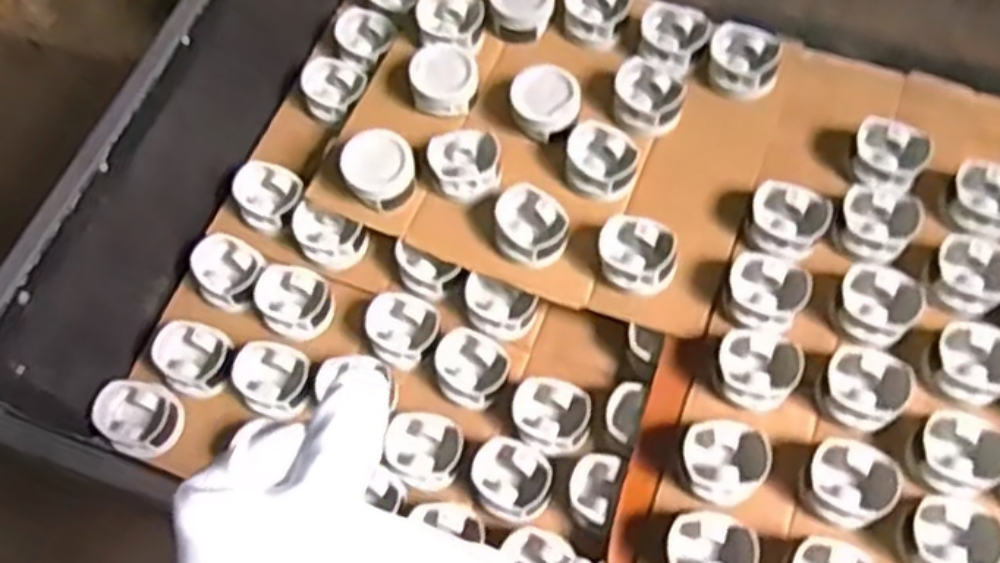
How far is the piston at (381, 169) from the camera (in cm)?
101.4
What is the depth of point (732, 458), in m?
0.840
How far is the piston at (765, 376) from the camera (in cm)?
90.7
